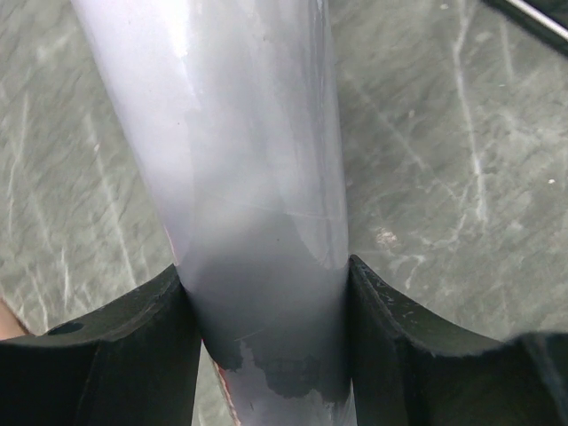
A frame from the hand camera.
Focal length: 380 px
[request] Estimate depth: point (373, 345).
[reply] 9.5 cm.
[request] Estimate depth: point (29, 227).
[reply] 26.2 cm.
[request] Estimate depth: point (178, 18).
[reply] 7.2 cm.
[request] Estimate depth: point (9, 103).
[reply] 24.6 cm.
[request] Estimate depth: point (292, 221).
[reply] 9.5 cm.
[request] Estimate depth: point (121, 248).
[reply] 26.1 cm.
